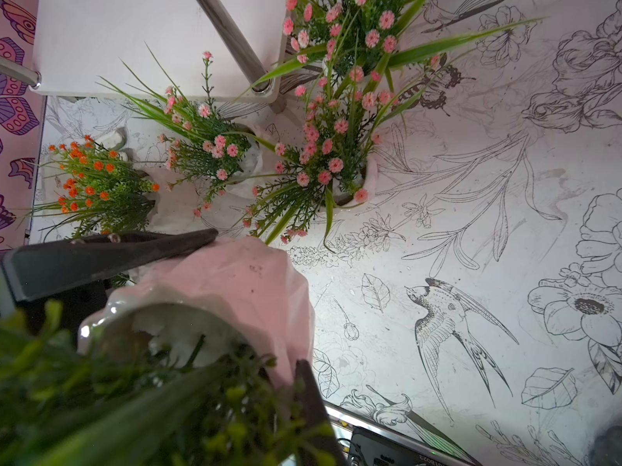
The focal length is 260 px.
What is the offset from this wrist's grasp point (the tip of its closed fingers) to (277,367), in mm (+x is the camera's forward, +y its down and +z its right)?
(-7, -7, -2)

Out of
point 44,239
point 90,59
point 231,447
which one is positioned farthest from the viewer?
point 44,239

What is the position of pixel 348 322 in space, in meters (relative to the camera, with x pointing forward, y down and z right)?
(0.363, 0.112, 0.048)

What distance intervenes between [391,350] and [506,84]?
0.32 m

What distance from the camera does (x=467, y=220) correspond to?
331mm

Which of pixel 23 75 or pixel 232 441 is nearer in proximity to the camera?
pixel 232 441

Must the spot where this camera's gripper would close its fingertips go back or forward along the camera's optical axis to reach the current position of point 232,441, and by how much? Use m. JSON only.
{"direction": "back", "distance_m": 0.028}

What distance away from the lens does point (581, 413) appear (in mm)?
308

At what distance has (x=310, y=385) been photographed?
0.08 metres

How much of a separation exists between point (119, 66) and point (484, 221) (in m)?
0.56

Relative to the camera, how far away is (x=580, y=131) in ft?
1.01

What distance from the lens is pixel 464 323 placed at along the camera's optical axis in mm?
332

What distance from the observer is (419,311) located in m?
0.34

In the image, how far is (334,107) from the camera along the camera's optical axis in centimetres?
20.8

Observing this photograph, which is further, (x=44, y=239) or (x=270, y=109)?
(x=44, y=239)

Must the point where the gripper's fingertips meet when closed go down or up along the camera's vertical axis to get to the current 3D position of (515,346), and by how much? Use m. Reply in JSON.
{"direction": "down", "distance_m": 0.069}

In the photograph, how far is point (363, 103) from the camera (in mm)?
207

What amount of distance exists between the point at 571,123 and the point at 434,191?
0.14 metres

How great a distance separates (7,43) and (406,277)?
0.91 metres

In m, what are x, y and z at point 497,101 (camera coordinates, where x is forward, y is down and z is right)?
(0.324, -0.141, 0.211)

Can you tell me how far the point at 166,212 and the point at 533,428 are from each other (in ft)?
1.65

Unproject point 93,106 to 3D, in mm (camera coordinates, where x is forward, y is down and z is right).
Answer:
(479, -238, -437)

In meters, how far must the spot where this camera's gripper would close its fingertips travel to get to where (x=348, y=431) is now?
0.34

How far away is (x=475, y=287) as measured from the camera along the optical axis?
1.082 ft

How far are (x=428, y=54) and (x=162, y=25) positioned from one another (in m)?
0.38

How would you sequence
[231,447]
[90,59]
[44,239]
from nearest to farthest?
[231,447], [90,59], [44,239]

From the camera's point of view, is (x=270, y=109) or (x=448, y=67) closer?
(x=448, y=67)
